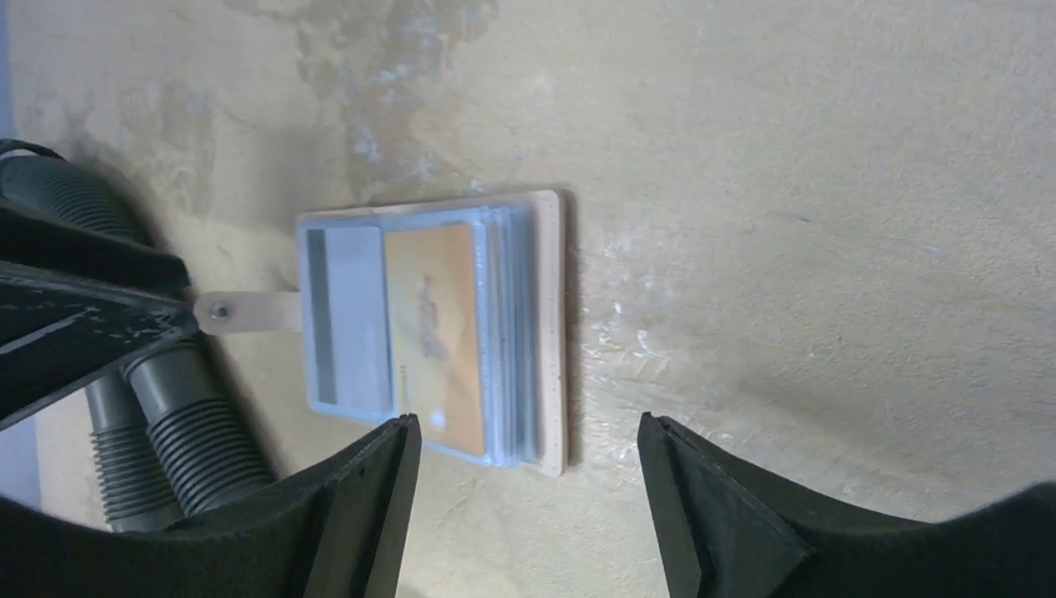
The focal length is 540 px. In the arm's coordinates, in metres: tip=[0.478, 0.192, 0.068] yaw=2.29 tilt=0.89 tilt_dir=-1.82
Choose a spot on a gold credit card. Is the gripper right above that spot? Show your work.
Gold credit card: pixel (430, 279)
Going straight down, the gripper lands at: (616, 402)
Offset right in the picture ~ -0.068 m
Offset up in the picture ~ 0.044 m
Picture right, in the arm's axes = (cos(yaw), sin(yaw)) = (cos(2.29), sin(2.29)) = (-0.659, 0.752)
Picture up, in the arm's axes = (-sin(yaw), cos(yaw)) = (-0.752, -0.659)
Move = offset right * picture right + offset up * picture up = -0.068 * (-0.659, 0.752) + 0.044 * (-0.752, -0.659) = (0.012, -0.080) m
Target = tip + move = (0.478, 0.192) + (0.012, -0.080) = (0.490, 0.112) m
Length of the move = sqrt(0.012**2 + (-0.080)**2) = 0.081 m
Lined up (within 0.02 m)? 0.081 >= 0.02, so no
